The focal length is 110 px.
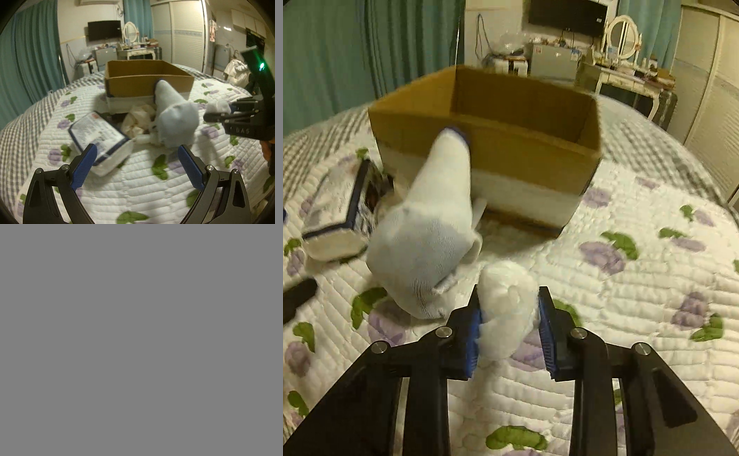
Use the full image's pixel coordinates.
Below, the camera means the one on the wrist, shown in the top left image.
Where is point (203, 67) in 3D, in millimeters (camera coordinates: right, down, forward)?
(1394, -1022, 1729)

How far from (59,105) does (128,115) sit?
0.29m

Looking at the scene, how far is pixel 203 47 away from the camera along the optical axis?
1483 millimetres

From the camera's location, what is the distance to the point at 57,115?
0.922 ft

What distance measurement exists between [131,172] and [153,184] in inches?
1.70

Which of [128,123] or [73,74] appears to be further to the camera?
[73,74]

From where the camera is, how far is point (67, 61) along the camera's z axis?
144.5cm

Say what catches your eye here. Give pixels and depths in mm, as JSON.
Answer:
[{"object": "bed", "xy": [137, 189], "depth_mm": 142}]

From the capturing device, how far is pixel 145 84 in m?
0.20

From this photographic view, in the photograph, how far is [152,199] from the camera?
12.7 cm

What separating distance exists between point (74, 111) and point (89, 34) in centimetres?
196.9

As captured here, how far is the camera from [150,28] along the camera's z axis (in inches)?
80.69

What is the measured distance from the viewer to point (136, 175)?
15.9cm

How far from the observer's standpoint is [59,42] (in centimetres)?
115.6

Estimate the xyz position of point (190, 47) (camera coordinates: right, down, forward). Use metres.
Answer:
(1.148, -1.451, 1.711)

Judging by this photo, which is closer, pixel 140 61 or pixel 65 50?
pixel 140 61

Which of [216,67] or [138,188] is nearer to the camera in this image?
[138,188]

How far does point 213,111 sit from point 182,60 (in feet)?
8.01
